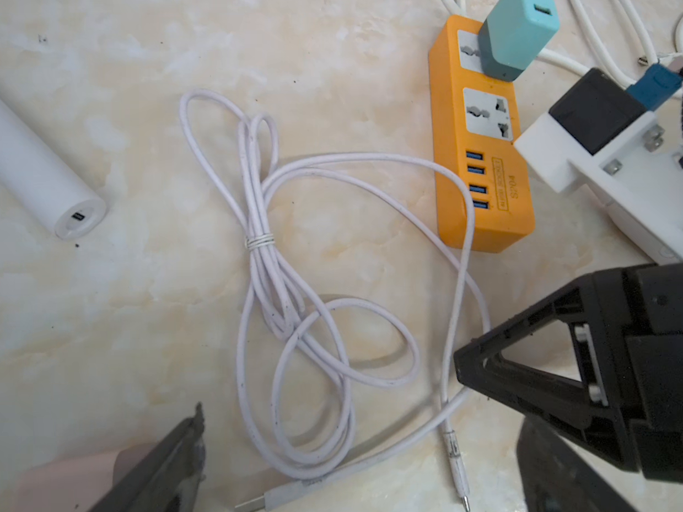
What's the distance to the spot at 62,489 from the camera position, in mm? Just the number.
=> 141
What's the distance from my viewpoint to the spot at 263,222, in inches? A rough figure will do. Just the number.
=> 8
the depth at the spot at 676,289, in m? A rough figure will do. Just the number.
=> 0.11
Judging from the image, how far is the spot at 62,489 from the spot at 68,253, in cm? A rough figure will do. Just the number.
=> 10
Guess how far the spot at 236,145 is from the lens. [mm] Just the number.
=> 221
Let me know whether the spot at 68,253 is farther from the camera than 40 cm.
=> No.
